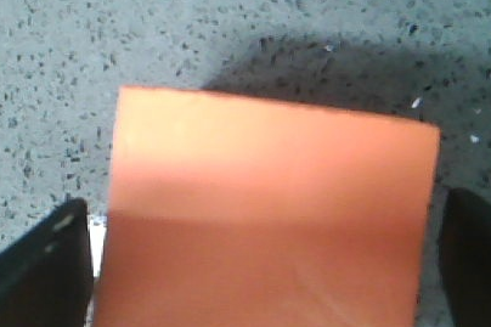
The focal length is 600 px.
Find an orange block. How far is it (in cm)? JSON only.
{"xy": [264, 247], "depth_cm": 10.8}
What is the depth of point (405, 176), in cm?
10.6
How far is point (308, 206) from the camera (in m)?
0.107
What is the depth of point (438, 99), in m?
0.164
